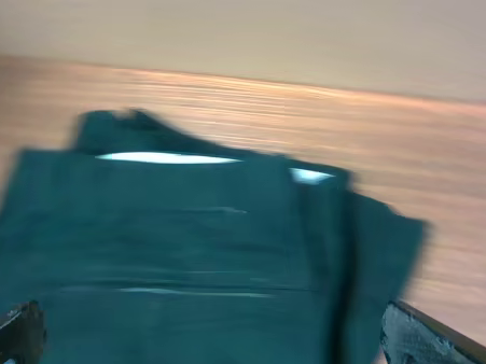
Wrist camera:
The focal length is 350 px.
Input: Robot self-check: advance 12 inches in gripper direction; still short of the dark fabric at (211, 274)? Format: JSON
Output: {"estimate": false}
